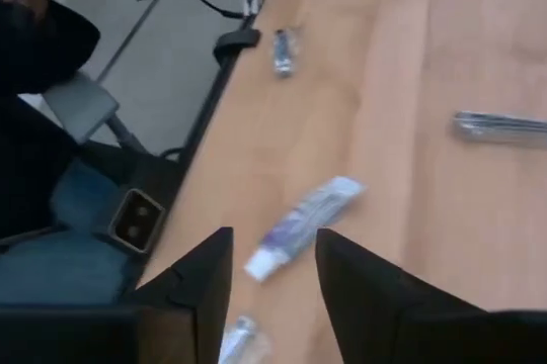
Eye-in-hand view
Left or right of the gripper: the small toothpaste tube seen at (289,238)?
right
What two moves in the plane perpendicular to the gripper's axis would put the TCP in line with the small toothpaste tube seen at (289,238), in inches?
0.7 inches right, 2.4 inches down
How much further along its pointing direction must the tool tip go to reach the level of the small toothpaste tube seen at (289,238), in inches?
roughly 4.2 inches
